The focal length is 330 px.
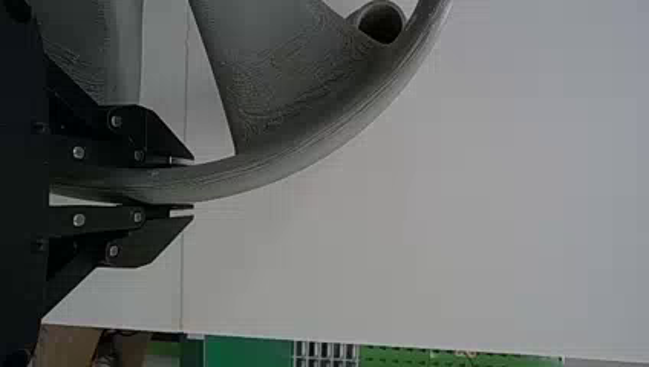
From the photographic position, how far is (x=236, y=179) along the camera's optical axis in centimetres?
12.5

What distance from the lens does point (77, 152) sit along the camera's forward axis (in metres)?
0.095

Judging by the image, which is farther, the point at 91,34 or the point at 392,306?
the point at 392,306

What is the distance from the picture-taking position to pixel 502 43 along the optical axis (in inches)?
13.42

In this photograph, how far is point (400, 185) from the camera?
35.1cm

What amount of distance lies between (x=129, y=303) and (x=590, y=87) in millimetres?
549

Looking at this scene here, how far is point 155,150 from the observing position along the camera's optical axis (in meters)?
0.126

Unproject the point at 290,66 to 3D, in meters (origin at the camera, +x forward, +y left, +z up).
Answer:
(0.152, 0.017, 0.055)

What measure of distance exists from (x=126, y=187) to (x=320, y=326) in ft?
0.977

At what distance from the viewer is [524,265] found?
1.137 feet

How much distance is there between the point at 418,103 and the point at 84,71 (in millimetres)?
291

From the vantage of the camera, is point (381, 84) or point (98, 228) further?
point (381, 84)

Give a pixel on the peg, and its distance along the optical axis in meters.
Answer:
[381,22], 0.240 meters

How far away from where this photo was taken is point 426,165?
0.349 metres

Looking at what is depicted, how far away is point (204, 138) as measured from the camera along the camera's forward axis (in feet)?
1.183

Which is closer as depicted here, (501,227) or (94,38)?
(94,38)

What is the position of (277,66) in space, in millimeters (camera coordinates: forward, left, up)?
(151, 22, 55)

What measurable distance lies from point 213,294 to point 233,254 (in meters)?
0.051
